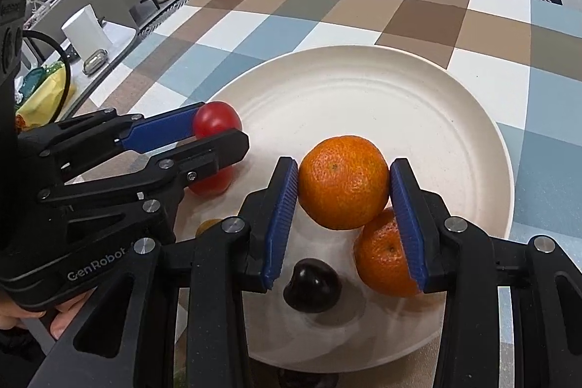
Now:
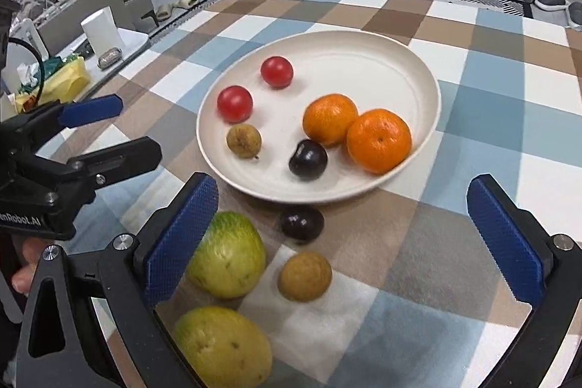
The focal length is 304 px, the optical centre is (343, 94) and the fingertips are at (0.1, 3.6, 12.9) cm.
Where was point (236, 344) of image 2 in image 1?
out of view
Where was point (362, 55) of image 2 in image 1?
[385, 82]
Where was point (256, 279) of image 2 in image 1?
out of view
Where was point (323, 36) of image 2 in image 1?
[330, 54]
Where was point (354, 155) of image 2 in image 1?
[379, 281]
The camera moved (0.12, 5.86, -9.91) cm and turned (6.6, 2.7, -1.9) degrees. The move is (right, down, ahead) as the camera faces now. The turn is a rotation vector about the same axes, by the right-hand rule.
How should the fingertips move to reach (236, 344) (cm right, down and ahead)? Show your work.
In image 1: out of view, so can't triangulate
Estimated depth ≈ 9.8 cm
Right of the camera ≈ -5.0 cm
Down from the camera ≈ 11.6 cm
From the fingertips = (right, down, depth) - fingertips = (-5.0, 11.6, 9.8) - (0.1, 3.6, 12.9) = (-5.1, 8.0, -3.1) cm
Is that point where the fingertips would close? no
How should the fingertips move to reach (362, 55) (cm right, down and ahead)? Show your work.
In image 1: (385, 82)
Lens distortion: small
Corrected for the turn = (385, 82) rotated by (-6.6, -2.7, 1.9) degrees = (370, 118)
Parallax in y = 118 - 55 = 63 px
Pixels from centre = 118 - 94 = 24 px
Depth = (focal length × move down - pixels from centre × move ahead) / parallax = (304 × 5.86 - 24 × (-9.91)) / 63 = (1781.44 - (-237.84)) / 63 = 2019.28 / 63 = 32.1 cm
Right of the camera = (x - centre x) × depth / focal length = (362 - 343) × 32.1 / 304 = 2.0 cm
Down from the camera = (y - centre y) × depth / focal length = (55 - 94) × 32.1 / 304 = -4.1 cm
From the fingertips = (right, down, depth) - fingertips = (2.0, -4.1, 32.1) - (0.1, 3.6, 12.9) = (1.9, -7.7, 19.2) cm
Is that point where the fingertips would close? no
